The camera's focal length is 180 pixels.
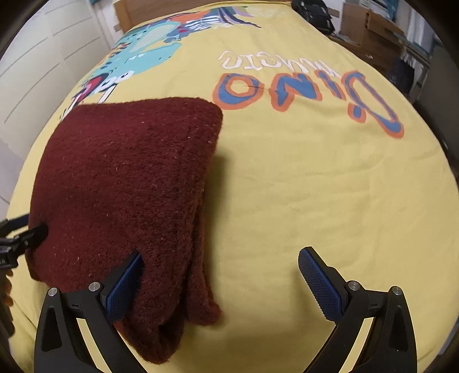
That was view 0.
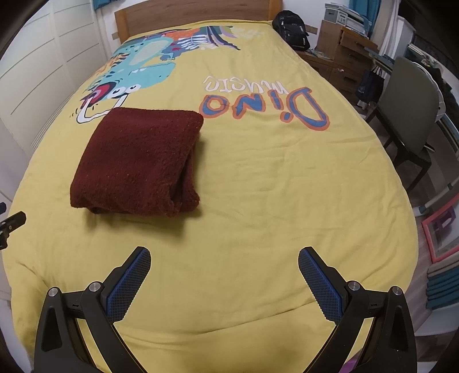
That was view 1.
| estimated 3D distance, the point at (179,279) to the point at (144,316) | 0.089 metres |
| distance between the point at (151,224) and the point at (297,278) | 0.248 metres |
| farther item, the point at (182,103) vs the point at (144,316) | the point at (182,103) |
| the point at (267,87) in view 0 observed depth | 0.231 metres |
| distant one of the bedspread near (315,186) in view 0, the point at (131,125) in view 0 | the bedspread near (315,186) in view 0 |
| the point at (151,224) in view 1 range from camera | 0.275 metres |
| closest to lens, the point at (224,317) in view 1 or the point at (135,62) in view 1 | the point at (224,317) in view 1 |
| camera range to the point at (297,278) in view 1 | 0.232 metres |
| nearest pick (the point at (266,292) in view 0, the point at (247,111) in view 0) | the point at (266,292) in view 0 |
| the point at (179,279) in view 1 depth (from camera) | 0.236 metres |
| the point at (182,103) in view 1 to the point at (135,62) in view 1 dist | 0.723 metres |
